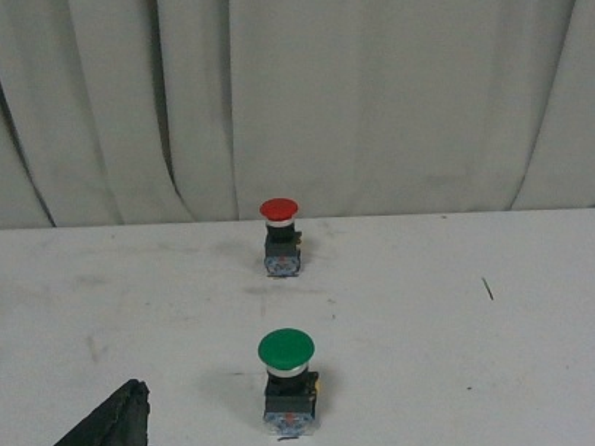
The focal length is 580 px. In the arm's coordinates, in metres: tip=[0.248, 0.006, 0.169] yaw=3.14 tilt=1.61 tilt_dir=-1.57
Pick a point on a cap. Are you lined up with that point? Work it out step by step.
Cap: pixel (288, 350)
Spot straight below the gripper: below the image
Offset right in the image ≈ -0.033 m
Offset up in the image ≈ 0.243 m
Image right, in the arm's axes = (cos(yaw), sin(yaw)) = (cos(3.14), sin(3.14)) = (-1.000, 0.002)
Image up, in the arm's axes = (-sin(yaw), cos(yaw)) = (-0.002, -1.000)
Move = offset right × image right + offset up × image up = -0.033 × (-1.000, 0.002) + 0.243 × (-0.002, -1.000) = (0.033, -0.243) m
Target = tip + move = (0.248, 0.006) + (0.033, -0.243) = (0.281, -0.237) m
Distance to move = √(0.033² + (-0.243)²) = 0.245 m
Lined up (within 0.02 m)? 0.245 ≥ 0.02, so no
